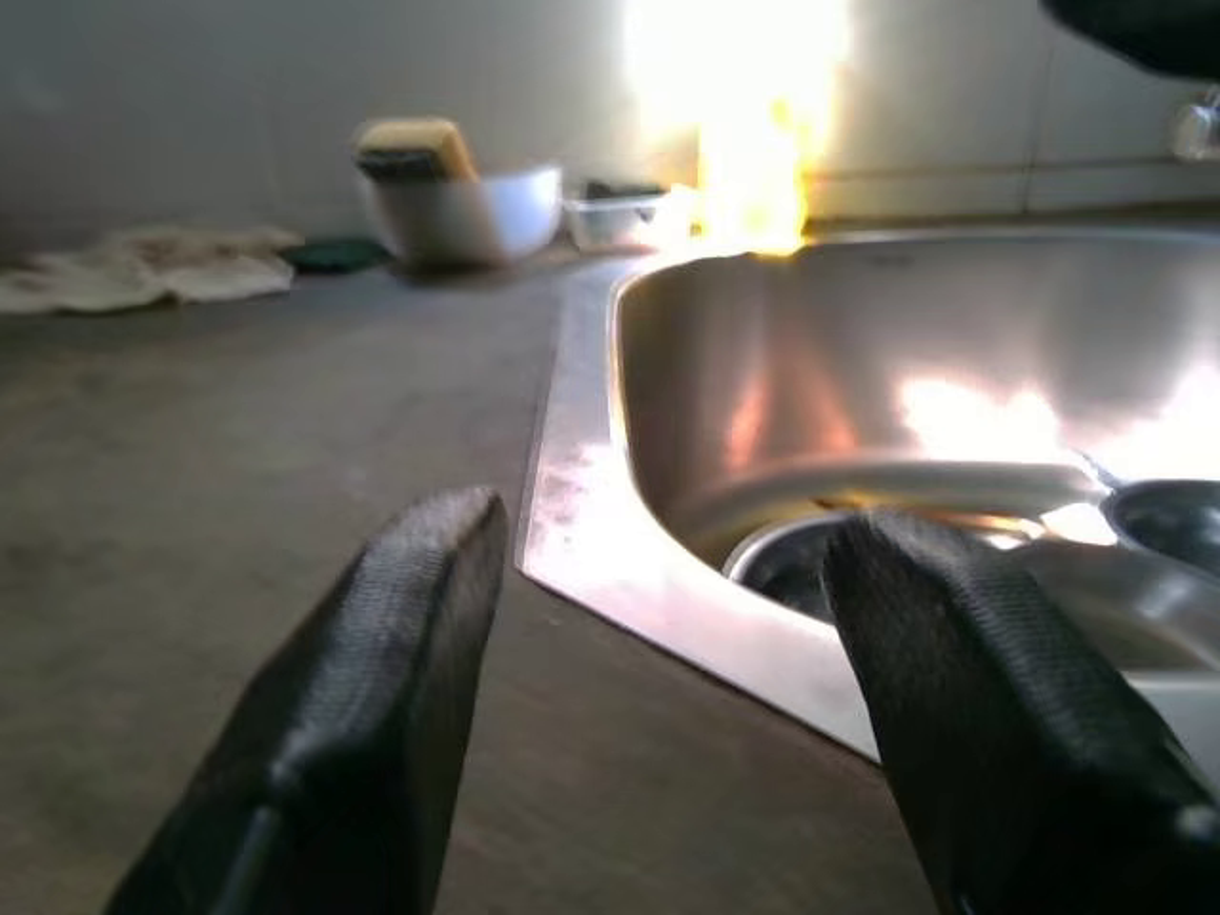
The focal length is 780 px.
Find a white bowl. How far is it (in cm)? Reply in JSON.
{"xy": [466, 208], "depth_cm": 48.8}
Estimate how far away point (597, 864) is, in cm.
11.0
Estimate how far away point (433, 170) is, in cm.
47.3
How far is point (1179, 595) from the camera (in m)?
0.380
